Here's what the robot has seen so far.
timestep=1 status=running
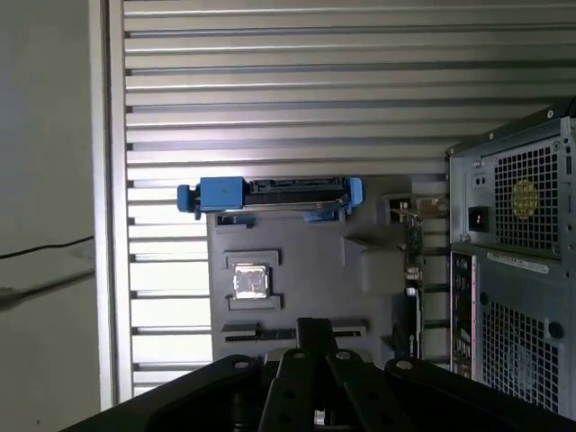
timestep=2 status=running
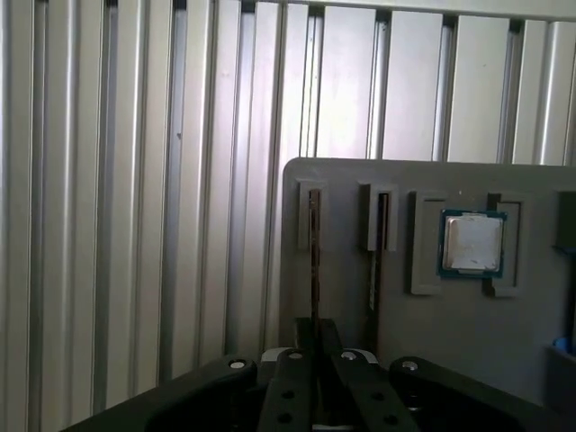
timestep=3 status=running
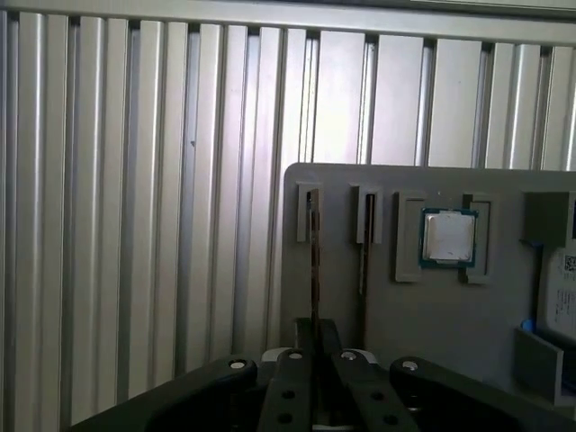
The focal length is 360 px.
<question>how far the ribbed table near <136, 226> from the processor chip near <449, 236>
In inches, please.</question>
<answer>roughly 8.1 inches</answer>
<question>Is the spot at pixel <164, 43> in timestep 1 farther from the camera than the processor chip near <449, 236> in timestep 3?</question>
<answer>yes</answer>
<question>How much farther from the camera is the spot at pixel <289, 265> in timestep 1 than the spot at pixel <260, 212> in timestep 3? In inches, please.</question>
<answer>5.1 inches</answer>
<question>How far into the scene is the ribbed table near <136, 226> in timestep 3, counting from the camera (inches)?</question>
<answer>roughly 9.5 inches</answer>
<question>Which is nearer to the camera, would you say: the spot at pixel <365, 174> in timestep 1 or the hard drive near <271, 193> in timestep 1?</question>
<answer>the hard drive near <271, 193> in timestep 1</answer>
